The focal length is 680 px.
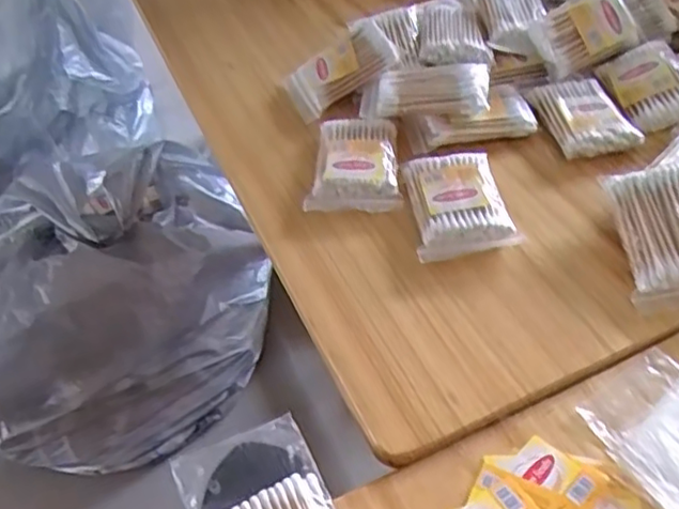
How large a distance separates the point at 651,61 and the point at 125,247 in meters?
0.627

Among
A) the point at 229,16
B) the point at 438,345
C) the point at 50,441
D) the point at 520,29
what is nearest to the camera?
the point at 438,345

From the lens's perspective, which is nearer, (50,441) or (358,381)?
(358,381)

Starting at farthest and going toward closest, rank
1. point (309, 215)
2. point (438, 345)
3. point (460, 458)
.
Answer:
point (309, 215), point (438, 345), point (460, 458)

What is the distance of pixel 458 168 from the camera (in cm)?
45.5

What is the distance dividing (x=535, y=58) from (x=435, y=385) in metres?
0.295

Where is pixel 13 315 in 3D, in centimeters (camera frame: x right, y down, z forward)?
(-38.1, 7.2, 81.0)

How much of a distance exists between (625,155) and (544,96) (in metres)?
0.077

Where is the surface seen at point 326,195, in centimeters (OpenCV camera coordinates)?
(-0.8, -4.0, 45.8)

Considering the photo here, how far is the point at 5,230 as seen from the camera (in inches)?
37.67

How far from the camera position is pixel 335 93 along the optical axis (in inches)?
20.91

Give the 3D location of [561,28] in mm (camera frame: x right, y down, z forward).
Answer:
(169, -172, 509)

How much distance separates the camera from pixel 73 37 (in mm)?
1228

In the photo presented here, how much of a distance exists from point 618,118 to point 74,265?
2.061 ft

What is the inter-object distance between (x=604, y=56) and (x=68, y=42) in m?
1.019

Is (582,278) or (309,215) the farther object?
(309,215)

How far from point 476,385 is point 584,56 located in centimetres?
29.0

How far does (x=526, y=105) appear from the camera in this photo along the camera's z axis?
50.2 centimetres

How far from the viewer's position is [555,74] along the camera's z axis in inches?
20.30

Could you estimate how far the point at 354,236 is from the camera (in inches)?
17.28

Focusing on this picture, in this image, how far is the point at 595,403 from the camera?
1.147ft

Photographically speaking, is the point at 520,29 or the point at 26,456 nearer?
the point at 520,29

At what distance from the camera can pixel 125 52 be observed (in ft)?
4.155
